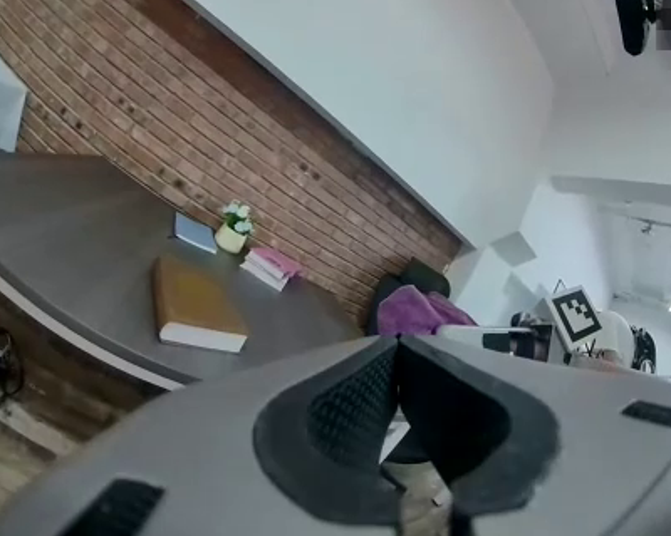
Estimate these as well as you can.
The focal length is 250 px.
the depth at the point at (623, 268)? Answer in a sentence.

Its depth is about 270.0 cm.

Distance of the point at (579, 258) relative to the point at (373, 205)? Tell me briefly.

281.9 cm

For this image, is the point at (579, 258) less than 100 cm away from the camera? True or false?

False.

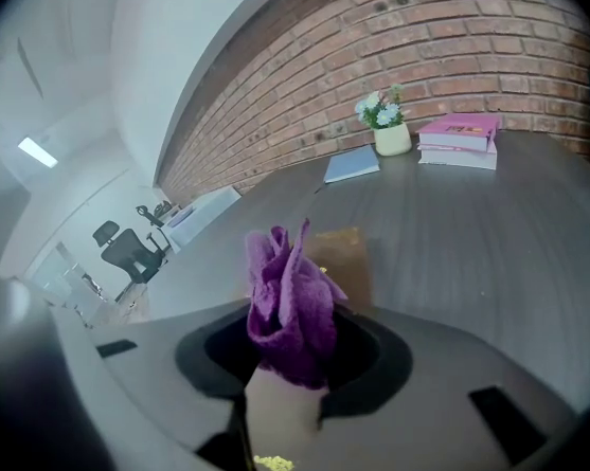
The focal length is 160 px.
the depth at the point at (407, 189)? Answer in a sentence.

Its depth is about 24.8 cm.

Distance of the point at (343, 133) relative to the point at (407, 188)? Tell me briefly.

41.6 cm

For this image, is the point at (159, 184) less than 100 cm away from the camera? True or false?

False.

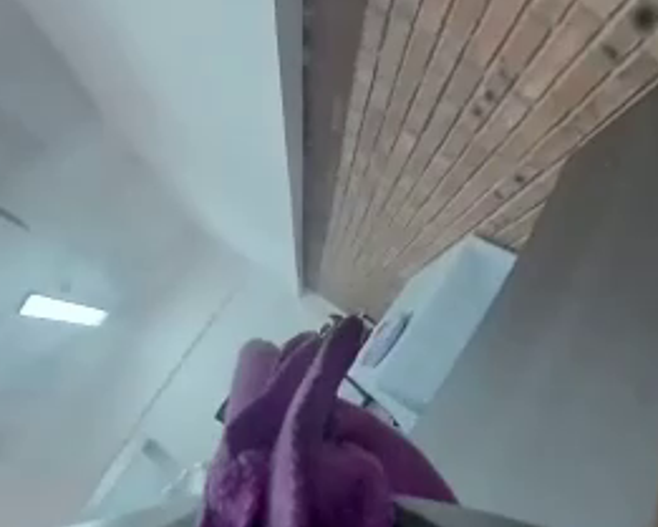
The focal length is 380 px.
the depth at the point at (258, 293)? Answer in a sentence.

Its depth is about 422.3 cm.

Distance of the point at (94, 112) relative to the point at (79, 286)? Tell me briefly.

180.8 cm

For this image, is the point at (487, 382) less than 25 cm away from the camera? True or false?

False.

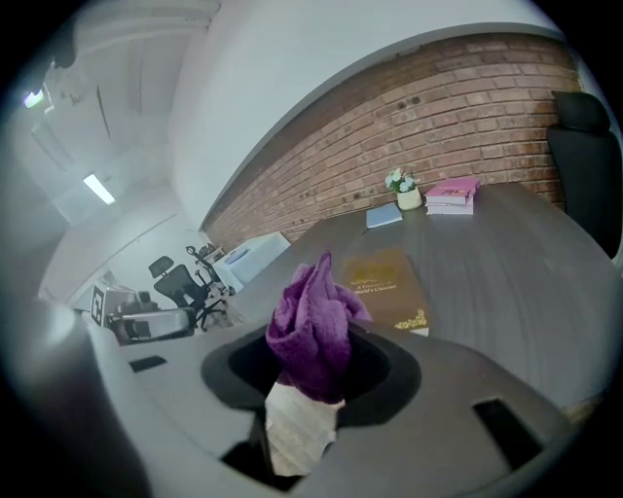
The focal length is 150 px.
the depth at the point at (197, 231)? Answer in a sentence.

Its depth is about 319.1 cm.

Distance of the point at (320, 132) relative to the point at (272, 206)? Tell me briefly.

77.8 cm

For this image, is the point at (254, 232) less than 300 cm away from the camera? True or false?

True.

